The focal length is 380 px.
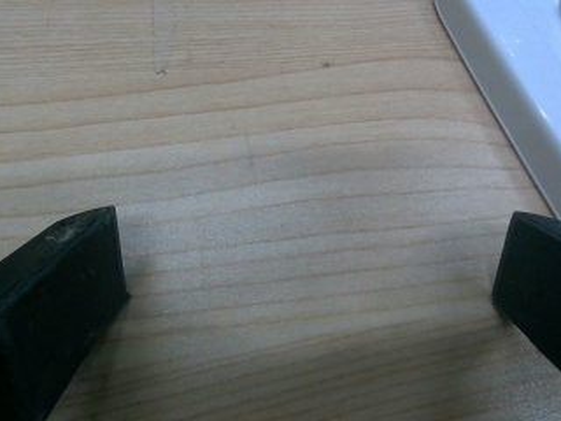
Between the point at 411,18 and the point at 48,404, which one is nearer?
the point at 48,404

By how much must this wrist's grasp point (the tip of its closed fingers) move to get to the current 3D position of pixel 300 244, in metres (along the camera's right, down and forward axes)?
(-0.002, 0.002, -0.012)

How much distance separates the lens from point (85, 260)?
0.071 m

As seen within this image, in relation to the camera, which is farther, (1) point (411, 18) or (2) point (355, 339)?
(1) point (411, 18)

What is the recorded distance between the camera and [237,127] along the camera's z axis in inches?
4.59

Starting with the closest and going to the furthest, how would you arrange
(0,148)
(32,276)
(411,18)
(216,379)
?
(32,276)
(216,379)
(0,148)
(411,18)

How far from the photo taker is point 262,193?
0.107 m

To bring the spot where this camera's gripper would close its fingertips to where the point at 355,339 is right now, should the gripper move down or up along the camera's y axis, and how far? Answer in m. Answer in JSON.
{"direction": "down", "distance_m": 0.023}

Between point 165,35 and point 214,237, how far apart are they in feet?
0.257

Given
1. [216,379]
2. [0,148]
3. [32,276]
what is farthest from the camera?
[0,148]

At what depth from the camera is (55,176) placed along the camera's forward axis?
108mm

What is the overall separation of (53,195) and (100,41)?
6.0cm

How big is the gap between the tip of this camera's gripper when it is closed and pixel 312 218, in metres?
0.011

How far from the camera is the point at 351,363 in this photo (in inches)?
3.52

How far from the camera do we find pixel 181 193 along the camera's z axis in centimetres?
10.7

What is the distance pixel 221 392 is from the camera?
0.284ft

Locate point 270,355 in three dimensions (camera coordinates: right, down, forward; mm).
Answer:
(-2, 34, 90)

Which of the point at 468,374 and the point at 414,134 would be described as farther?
the point at 414,134

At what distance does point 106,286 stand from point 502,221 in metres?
0.102

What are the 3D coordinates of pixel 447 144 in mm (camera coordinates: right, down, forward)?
(50, -20, 116)

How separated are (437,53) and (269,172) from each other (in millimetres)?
75

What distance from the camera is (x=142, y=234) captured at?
0.102 metres

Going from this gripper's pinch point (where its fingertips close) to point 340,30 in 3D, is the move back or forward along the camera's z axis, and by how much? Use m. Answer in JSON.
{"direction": "forward", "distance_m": 0.021}

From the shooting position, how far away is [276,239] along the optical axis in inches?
4.01

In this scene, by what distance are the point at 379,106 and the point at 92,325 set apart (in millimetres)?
100

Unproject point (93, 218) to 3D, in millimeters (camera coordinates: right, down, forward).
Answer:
(-38, 2, 77)

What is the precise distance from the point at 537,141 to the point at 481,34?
4.1 cm
